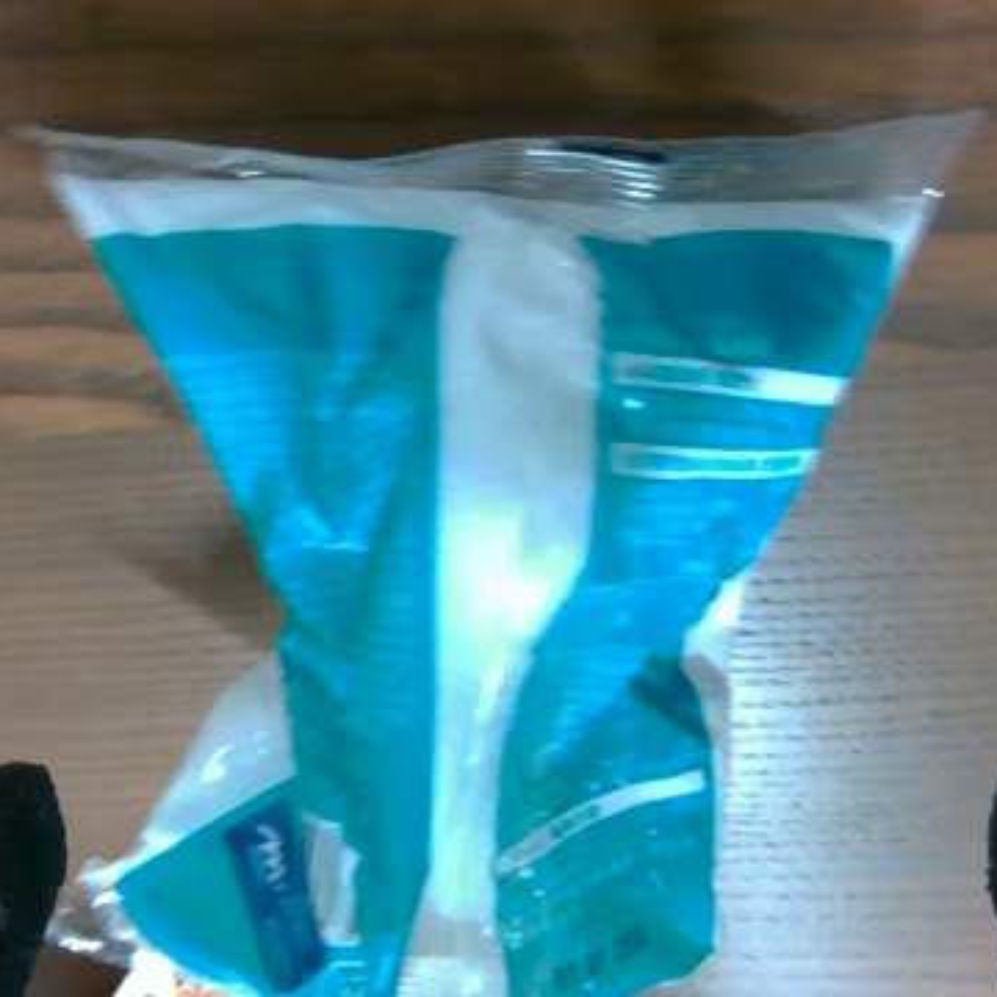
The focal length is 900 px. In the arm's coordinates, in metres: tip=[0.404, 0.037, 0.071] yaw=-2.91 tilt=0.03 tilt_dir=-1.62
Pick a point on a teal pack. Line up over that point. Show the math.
Teal pack: pixel (508, 342)
Spot straight below the gripper: (478, 667)
Error right in the picture ≈ 0.004 m
Error up in the picture ≈ 0.042 m
Picture right, in the arm's axes = (cos(yaw), sin(yaw)) = (cos(-2.91), sin(-2.91)) = (-0.973, -0.230)
Picture up, in the arm's axes = (-sin(yaw), cos(yaw)) = (0.230, -0.973)
Move = error right × picture right + error up × picture up = 0.004 × (-0.973, -0.230) + 0.042 × (0.230, -0.973) = (0.006, -0.042) m
Target = tip + move = (0.404, 0.037) + (0.006, -0.042) = (0.410, -0.005) m
Length of the move = √(0.006² + (-0.042)²) = 0.042 m
Lined up already (within 0.02 m)? 0.042 ≥ 0.02, so no
